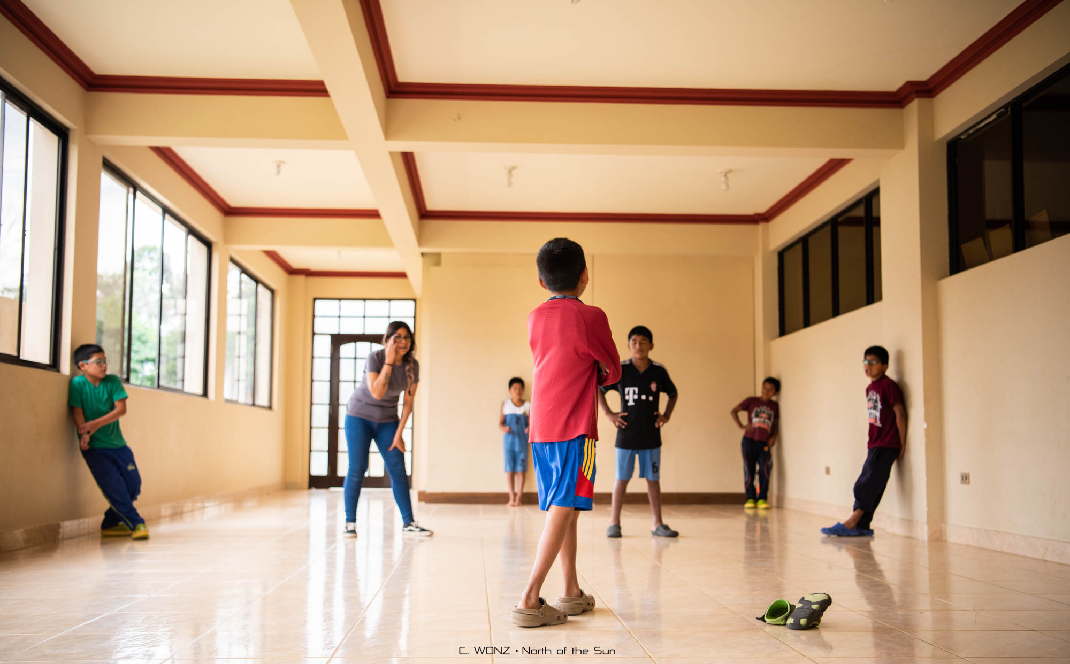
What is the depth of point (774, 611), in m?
2.713
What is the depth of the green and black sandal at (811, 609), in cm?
263.3
